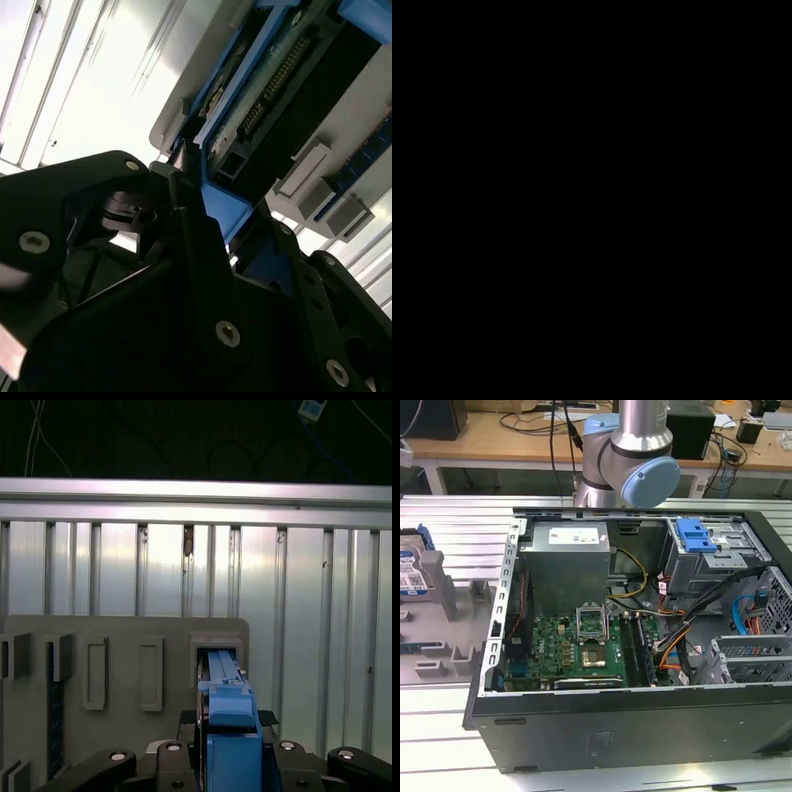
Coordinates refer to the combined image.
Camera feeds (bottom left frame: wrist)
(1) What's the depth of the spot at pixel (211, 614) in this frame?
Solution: Roughly 281mm
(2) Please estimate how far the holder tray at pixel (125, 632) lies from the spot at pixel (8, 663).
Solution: Roughly 93mm
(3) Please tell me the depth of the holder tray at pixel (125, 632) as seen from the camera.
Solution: Roughly 273mm
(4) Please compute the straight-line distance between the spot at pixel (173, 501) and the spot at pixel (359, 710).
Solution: Roughly 245mm
